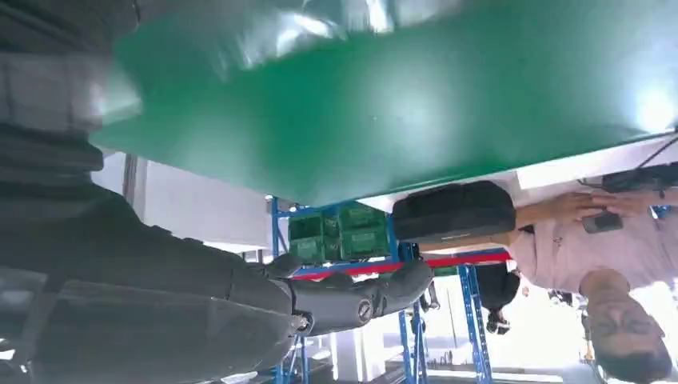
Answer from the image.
How far away from the viewer does the point at (640, 247) sit?
A. 93.1cm
B. 55.3cm
Answer:
A
Tell me how far into the scene the point at (580, 261) sits, measured from the camera.
A. 98.9cm
B. 30.5cm
C. 54.9cm
D. 16.9cm
Answer:
A
How far is the point at (356, 19) from me, looking through this camera?
A. 13.4cm
B. 29.2cm
C. 19.7cm
Answer:
B
how far the point at (356, 19) from the point at (618, 182)
A. 174.0cm
B. 259.8cm
C. 78.0cm
D. 116.5cm
Answer:
C
What depth would a depth sensor at the camera report for the point at (618, 182)?
A. 152.8cm
B. 76.4cm
Answer:
B
